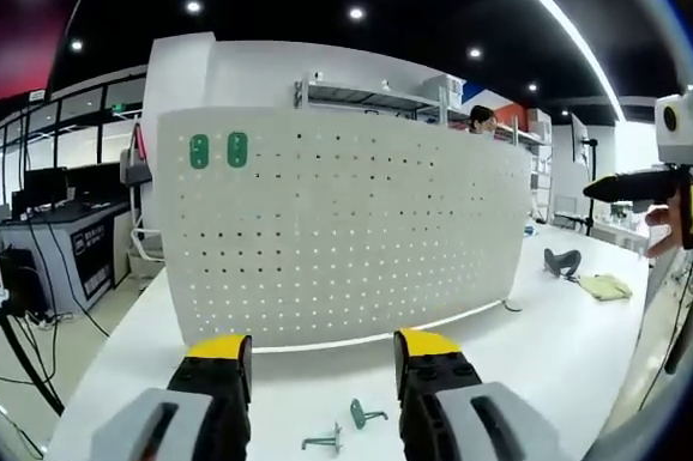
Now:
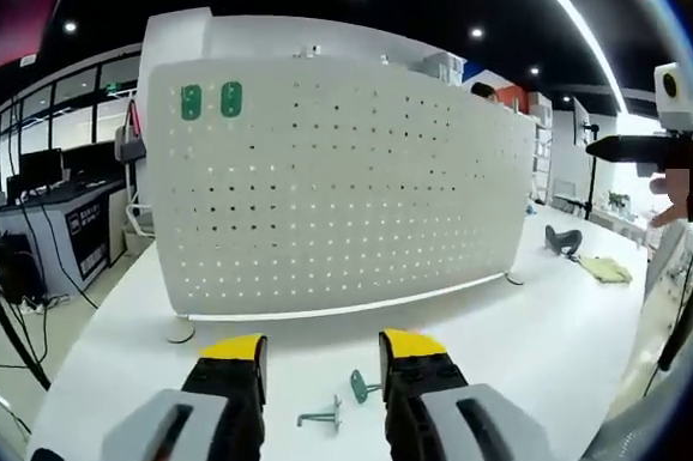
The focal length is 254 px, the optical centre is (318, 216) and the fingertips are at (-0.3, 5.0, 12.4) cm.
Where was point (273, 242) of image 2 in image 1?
[279, 283]
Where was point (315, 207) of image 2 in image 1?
[318, 251]
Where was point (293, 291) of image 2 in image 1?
[297, 327]
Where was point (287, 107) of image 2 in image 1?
[290, 157]
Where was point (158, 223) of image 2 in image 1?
[170, 264]
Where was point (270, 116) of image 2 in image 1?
[274, 165]
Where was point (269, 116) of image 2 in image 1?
[273, 165]
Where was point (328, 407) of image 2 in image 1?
[329, 432]
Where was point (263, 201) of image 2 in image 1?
[269, 246]
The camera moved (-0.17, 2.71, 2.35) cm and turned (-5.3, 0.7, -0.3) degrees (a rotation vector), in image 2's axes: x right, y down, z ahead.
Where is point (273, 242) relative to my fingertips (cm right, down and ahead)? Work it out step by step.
Match in image 1: (279, 283)
Lens distortion: too large to triangulate
Depth by eye ≈ 33.1 cm
Right of the camera = (x - centre x) · depth / focal length = (273 - 318) · 33.1 / 254 = -5.9 cm
Down from the camera = (y - centre y) · depth / focal length = (242 - 216) · 33.1 / 254 = 3.4 cm
Offset = (right, down, depth) - fingertips = (-5.9, 3.4, 33.1) - (-0.3, 5.0, 12.4) = (-5.6, -1.6, 20.7) cm
Between the fingers? no
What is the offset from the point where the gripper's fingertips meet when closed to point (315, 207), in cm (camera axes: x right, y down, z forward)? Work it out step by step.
Match in image 1: (318, 251)
Lens distortion: small
Without the rotation = (318, 251) rotated by (5.3, -0.7, 0.3) degrees = (315, 227)
Shift in y = 227 - 207 = 20 px
Pixels from centre = 227 - 216 = 11 px
Depth = (focal length · move down - pixels from centre · move ahead) / shift = (254 · 2.71 - 11 · 2.35) / 20 = (688.34 - 25.85) / 20 = 662.49 / 20 = 33.1 cm
Right of the camera = (x - centre x) · depth / focal length = (315 - 318) · 33.1 / 254 = -0.4 cm
Down from the camera = (y - centre y) · depth / focal length = (207 - 216) · 33.1 / 254 = -1.2 cm
Offset = (right, down, depth) - fingertips = (-0.4, -1.2, 33.1) - (-0.3, 5.0, 12.4) = (-0.1, -6.2, 20.7) cm
Between the fingers? no
